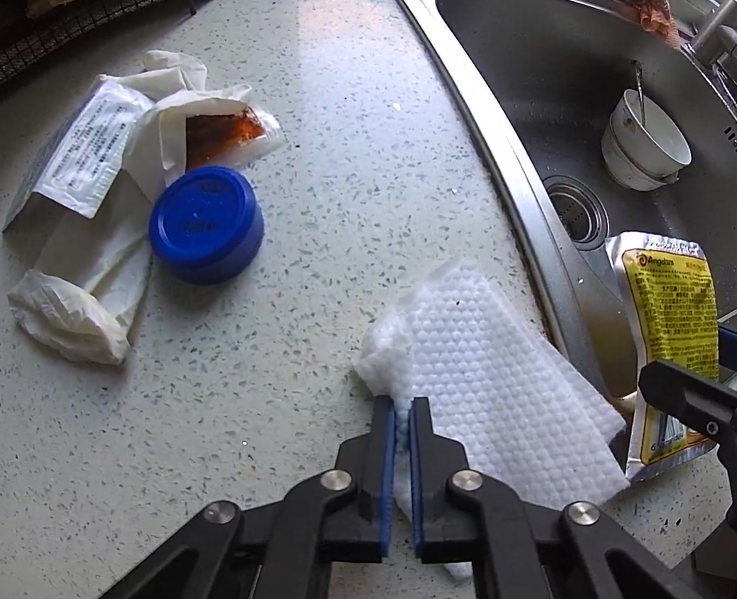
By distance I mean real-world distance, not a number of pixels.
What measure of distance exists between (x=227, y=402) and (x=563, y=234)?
6.31 inches

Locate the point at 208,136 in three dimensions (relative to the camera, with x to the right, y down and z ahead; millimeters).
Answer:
(-72, -71, 143)

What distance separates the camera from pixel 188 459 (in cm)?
11.5

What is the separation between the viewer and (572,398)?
119 millimetres

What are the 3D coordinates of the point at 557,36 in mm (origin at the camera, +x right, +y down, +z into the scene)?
(208, -305, 308)

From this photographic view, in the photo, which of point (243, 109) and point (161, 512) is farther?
point (243, 109)

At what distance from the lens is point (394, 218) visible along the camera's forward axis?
148mm

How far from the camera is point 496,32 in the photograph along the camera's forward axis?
0.992 ft

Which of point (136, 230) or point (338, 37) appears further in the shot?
point (338, 37)

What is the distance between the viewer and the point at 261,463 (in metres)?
0.117

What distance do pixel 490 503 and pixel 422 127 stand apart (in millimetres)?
160

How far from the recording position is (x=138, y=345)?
12.5 centimetres

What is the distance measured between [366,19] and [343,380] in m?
0.220

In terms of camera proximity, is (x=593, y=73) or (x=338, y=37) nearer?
(x=338, y=37)

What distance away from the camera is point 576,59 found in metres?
0.342

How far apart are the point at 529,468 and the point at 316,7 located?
11.34 inches

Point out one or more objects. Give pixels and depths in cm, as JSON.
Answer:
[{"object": "white wipe", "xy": [479, 361], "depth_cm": 12.5}]

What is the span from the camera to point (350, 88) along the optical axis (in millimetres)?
170
